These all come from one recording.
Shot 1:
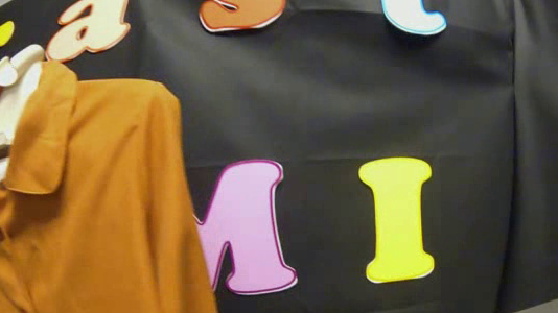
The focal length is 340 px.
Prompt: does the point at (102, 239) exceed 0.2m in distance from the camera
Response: yes

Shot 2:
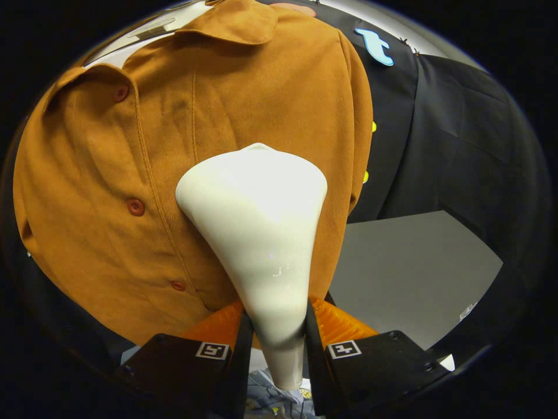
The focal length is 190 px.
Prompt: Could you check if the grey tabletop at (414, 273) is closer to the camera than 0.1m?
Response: no

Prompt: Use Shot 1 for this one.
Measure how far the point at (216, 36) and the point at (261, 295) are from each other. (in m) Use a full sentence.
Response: The Euclidean distance from the point at (216, 36) to the point at (261, 295) measures 0.667m.

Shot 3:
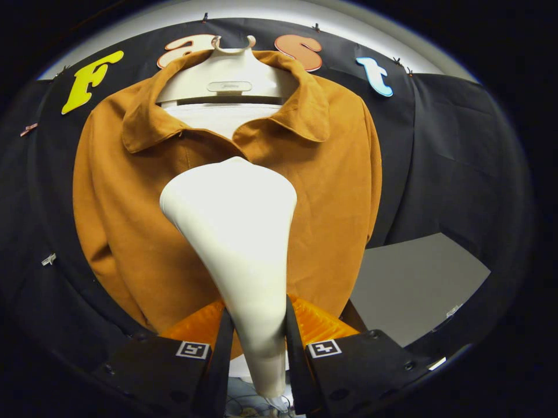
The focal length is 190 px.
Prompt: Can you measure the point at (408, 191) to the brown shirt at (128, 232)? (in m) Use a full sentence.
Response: Measured point to point, the point at (408, 191) and the brown shirt at (128, 232) are 1.186m apart.

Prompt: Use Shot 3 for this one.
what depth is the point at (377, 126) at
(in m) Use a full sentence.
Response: From where the picture was taken, the point at (377, 126) is about 0.672m away.

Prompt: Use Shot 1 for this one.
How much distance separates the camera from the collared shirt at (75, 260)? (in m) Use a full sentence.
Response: The estimated depth of the collared shirt at (75, 260) from the camera is 0.277m.

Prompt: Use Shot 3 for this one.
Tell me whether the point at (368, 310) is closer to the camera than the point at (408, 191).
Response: yes

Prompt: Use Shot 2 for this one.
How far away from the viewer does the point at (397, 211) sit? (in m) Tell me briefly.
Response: Measured from the camera, the point at (397, 211) is 0.936m away.

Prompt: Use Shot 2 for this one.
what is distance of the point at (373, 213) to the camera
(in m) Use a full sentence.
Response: The range from the camera to the point at (373, 213) is 0.994m.

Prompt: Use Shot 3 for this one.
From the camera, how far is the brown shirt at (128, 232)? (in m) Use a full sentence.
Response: Relative to the camera, the brown shirt at (128, 232) sits at a depth of 0.162m.

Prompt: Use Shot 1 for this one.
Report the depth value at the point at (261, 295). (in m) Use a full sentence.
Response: The camera's distance to the point at (261, 295) comes out to 0.679m.

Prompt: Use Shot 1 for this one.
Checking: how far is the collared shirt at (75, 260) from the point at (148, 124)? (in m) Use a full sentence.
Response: Taking depth into account, the collared shirt at (75, 260) and the point at (148, 124) are 0.163m apart.

